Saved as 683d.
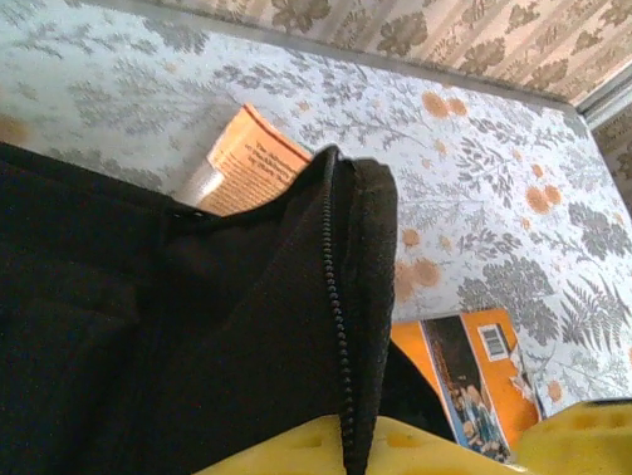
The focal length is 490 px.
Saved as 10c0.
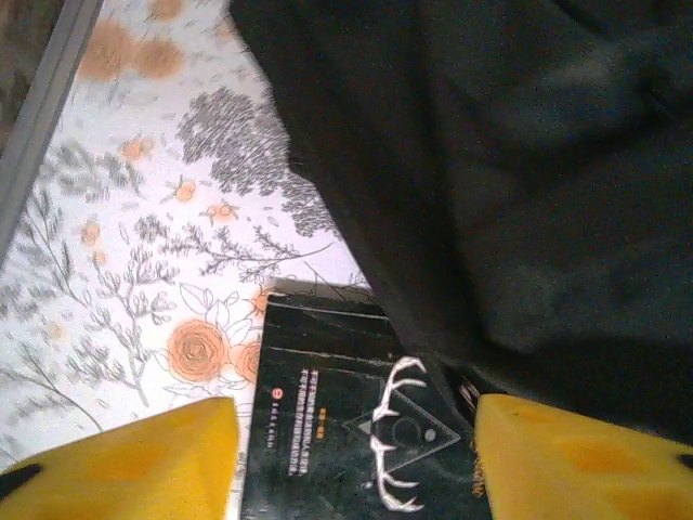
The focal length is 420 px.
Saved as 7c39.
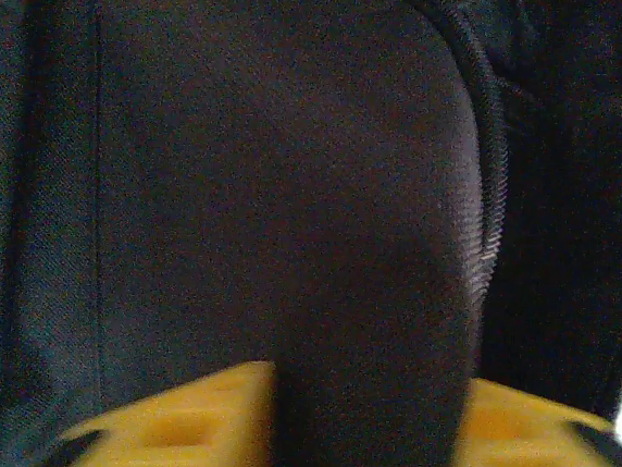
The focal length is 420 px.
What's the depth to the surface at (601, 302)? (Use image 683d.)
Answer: Somewhere near 589 millimeters.
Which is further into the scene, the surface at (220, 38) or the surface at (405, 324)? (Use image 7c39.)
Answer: It would be the surface at (220, 38).
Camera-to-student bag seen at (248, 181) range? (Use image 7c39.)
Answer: Its depth is about 106 millimeters.
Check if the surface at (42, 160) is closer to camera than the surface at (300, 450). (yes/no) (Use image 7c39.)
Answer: No
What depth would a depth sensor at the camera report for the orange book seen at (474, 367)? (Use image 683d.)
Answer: Close to 441 millimeters.
